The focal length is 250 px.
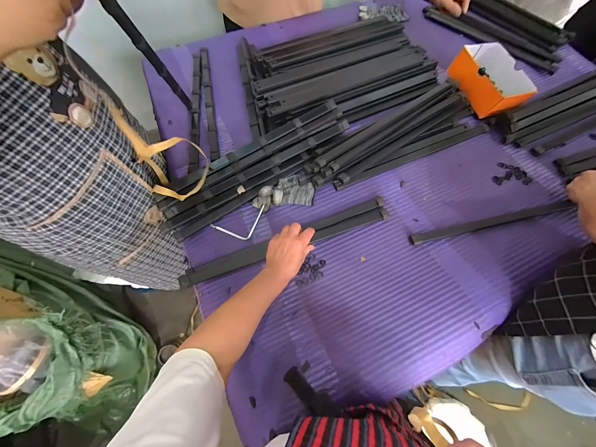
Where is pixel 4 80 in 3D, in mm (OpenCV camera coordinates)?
(-367, -179, 314)

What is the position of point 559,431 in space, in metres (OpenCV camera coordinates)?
(1.099, 0.878, 1.055)

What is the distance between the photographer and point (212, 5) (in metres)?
1.277

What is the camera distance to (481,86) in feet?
2.106

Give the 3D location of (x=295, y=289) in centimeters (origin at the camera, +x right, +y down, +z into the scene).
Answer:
(-0.6, 13.3, 50.4)

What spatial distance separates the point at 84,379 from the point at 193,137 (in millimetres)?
873

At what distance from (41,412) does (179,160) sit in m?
0.867

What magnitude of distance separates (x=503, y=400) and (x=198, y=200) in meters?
1.490

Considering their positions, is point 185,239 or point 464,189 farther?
point 464,189

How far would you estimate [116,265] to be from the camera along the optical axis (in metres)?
0.580

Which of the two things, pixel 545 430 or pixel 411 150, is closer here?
pixel 411 150

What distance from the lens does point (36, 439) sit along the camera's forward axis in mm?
1059

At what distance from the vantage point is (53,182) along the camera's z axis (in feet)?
1.290

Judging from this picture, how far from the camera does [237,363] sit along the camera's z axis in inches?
17.41

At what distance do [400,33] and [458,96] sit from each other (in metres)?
0.293

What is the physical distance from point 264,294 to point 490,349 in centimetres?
50.7

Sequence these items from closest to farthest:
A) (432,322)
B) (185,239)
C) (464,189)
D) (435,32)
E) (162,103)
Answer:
1. (432,322)
2. (185,239)
3. (464,189)
4. (162,103)
5. (435,32)

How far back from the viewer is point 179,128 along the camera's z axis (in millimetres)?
644

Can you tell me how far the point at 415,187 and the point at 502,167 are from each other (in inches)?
9.42

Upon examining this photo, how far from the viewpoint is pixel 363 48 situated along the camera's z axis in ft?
2.410

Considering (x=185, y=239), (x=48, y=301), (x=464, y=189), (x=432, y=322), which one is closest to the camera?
(x=432, y=322)

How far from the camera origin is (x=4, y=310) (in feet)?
2.199

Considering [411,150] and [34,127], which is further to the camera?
[411,150]
